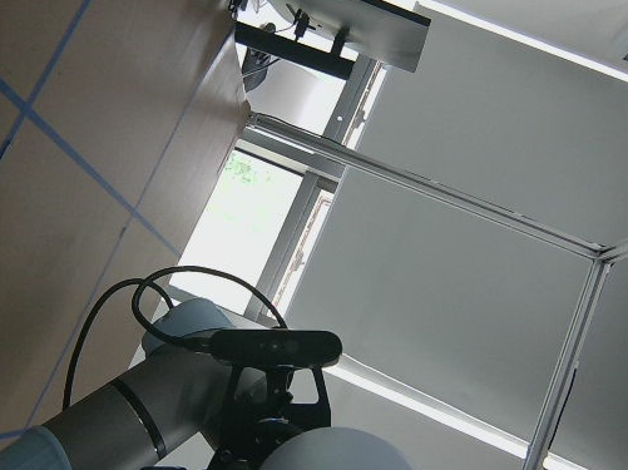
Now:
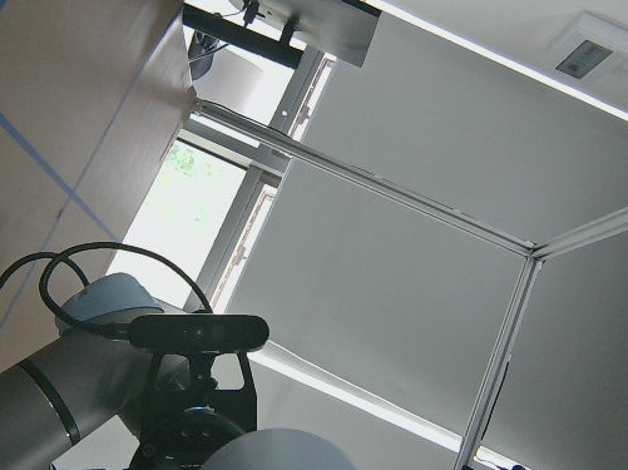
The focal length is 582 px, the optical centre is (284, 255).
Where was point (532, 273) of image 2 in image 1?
[599, 276]
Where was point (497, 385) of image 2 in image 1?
[564, 392]
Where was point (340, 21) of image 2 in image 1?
[390, 31]
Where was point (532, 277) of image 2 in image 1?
[599, 280]
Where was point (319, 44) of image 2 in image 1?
[370, 53]
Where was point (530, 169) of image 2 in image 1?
[598, 166]
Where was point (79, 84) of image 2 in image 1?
[138, 109]
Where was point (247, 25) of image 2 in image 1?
[298, 39]
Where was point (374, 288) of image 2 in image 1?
[434, 293]
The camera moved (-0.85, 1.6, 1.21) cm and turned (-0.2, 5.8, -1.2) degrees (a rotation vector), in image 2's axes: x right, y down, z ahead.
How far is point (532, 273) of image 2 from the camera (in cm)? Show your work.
Match in image 1: (599, 276)
Lens distortion: small
Without the rotation = (599, 276) rotated by (0.2, -5.8, 1.2) degrees = (526, 279)
Shift in x = 526 - 532 = -6 px, too small to triangulate
Estimated depth ≈ 143.3 cm
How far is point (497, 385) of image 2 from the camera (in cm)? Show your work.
Match in image 1: (564, 392)
Lens distortion: small
Without the rotation = (564, 392) rotated by (0.2, -5.8, 1.2) degrees = (492, 389)
Shift in x = 492 - 497 = -5 px, too small to triangulate
Estimated depth ≈ 137.2 cm
